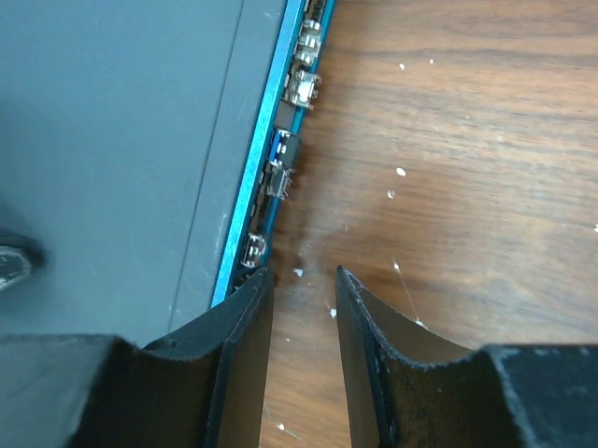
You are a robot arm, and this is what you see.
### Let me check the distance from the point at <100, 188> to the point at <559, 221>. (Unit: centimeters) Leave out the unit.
18.9

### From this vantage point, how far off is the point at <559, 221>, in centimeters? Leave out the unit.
14.4

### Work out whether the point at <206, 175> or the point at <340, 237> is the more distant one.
point at <340, 237>

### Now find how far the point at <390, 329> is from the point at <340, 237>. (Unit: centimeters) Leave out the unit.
9.1

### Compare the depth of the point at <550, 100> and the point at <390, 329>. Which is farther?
point at <550, 100>

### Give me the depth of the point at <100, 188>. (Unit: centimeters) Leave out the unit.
15.5

